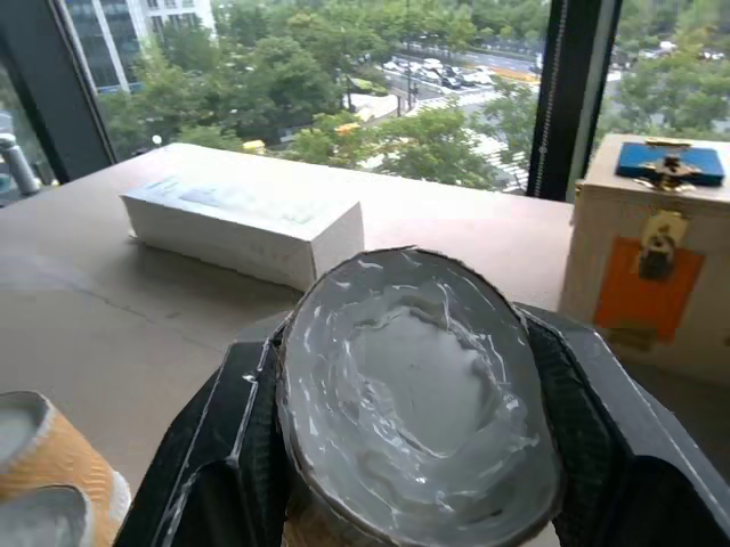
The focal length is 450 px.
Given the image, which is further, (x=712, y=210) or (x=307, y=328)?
(x=712, y=210)

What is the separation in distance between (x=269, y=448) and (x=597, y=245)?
0.881 feet

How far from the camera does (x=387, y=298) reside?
0.089 m

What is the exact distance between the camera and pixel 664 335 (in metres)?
0.281

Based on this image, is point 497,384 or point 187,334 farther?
point 187,334

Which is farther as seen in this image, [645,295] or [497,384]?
[645,295]

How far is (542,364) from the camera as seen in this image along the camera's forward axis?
0.257 ft

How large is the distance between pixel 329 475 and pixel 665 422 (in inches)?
1.87

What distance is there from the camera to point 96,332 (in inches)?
15.13

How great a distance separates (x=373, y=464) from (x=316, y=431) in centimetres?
1.0

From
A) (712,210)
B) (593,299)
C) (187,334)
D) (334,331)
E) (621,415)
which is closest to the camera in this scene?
(621,415)

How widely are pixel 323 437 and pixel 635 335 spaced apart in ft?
0.952

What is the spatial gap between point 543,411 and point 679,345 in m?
0.268

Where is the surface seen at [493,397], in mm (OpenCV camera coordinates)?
(23, 21, 78)

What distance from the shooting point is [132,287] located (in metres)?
0.441

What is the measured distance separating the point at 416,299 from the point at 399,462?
31 mm

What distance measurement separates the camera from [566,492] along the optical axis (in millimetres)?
66

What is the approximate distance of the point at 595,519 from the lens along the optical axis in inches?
2.41

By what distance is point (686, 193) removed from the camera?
244 mm

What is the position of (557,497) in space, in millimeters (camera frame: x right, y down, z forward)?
(29, 33, 65)

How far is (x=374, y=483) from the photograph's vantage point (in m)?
0.068

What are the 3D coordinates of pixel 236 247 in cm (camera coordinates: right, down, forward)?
(-11.9, -2.4, 43.3)

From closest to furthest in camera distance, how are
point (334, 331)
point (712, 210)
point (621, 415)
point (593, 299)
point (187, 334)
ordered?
point (621, 415)
point (334, 331)
point (712, 210)
point (593, 299)
point (187, 334)
